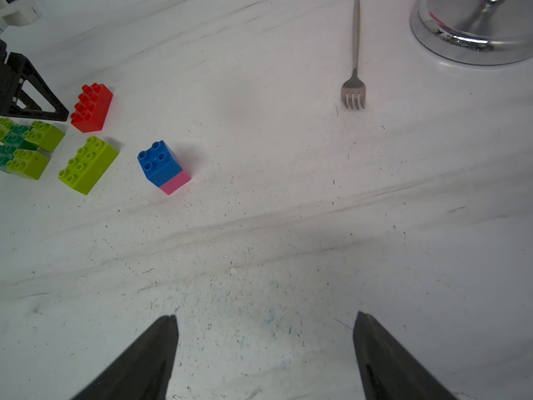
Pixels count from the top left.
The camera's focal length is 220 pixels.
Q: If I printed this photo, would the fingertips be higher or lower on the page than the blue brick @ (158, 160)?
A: lower
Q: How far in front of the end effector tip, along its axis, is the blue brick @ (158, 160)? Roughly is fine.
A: roughly 16 cm
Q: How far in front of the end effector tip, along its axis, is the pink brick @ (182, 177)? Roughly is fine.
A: roughly 17 cm
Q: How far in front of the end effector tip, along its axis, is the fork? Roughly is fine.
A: roughly 23 cm
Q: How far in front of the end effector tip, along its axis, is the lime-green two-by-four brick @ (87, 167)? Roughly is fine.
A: roughly 19 cm
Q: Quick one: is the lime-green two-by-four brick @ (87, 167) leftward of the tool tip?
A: yes
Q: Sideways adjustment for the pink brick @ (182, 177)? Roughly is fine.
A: 9 cm to the left
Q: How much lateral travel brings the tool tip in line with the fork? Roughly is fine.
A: 10 cm to the right
